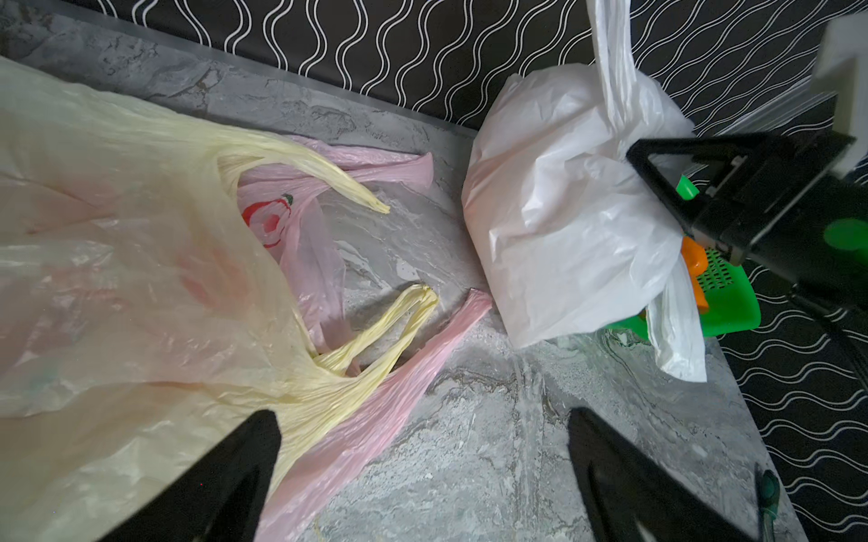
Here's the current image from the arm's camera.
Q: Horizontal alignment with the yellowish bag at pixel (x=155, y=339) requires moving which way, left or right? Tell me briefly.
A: The yellowish bag at pixel (x=155, y=339)? left.
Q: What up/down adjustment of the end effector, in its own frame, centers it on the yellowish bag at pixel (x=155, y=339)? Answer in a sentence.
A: Move the gripper 0.033m down.
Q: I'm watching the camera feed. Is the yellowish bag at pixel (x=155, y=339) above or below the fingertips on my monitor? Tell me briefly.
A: In the picture, the yellowish bag at pixel (x=155, y=339) is above the fingertips.
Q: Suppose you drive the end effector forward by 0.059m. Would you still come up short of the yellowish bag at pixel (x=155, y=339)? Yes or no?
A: Yes.
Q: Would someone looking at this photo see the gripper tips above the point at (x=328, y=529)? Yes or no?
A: Yes.
